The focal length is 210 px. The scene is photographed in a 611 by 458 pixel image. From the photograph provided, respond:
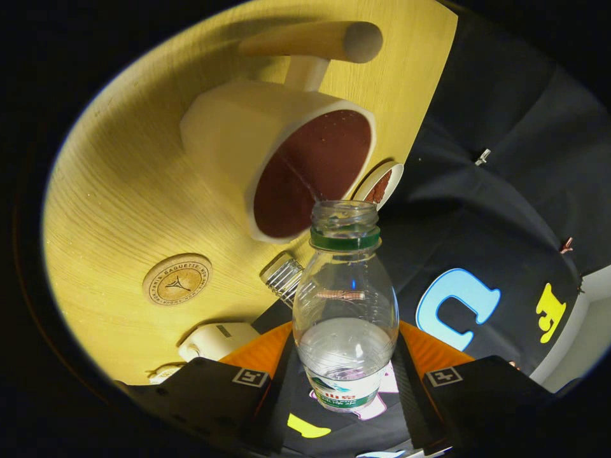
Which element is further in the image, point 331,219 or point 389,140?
point 389,140

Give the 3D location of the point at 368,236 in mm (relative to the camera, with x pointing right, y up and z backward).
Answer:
(26, -4, -84)

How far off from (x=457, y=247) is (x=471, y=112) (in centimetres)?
74.8

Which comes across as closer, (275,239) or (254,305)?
(275,239)

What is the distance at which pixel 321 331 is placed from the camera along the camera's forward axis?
88 millimetres

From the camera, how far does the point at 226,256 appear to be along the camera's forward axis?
0.268 metres

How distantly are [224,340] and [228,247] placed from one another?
0.194m

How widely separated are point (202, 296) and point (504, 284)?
94.9cm

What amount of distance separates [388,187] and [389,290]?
548mm

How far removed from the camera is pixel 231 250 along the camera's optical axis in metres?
0.269

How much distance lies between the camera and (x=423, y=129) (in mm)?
860

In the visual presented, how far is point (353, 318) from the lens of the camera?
84 mm

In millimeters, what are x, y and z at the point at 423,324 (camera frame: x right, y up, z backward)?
(353, -343, -508)

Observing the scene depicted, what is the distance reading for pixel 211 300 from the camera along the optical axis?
298 mm

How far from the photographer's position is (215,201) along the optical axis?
19.1cm

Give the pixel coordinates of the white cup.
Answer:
(279, 159)

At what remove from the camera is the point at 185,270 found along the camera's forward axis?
208 mm

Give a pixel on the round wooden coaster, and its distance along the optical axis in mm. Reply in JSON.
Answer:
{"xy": [176, 280], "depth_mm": 202}

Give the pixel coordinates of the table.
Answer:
(119, 191)

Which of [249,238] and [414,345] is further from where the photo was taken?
[249,238]
